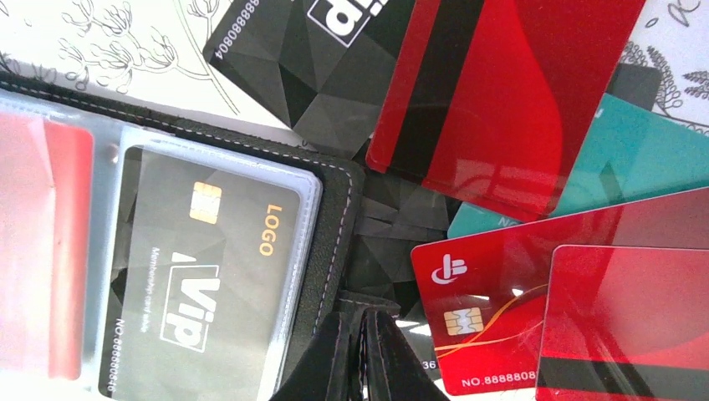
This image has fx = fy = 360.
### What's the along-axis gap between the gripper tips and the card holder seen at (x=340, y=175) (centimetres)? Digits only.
2.5

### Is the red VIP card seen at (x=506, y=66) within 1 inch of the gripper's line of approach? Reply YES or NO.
NO

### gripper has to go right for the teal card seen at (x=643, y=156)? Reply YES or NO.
YES

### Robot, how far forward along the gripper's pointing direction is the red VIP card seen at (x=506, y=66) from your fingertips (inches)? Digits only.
1.2

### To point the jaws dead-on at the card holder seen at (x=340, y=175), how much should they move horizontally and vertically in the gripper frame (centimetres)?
0.7 to the left, 3.5 up

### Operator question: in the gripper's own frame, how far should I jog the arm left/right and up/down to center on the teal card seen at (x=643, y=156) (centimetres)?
7.5 to the right, 4.2 up

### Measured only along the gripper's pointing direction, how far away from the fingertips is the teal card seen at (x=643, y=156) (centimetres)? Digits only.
2.2

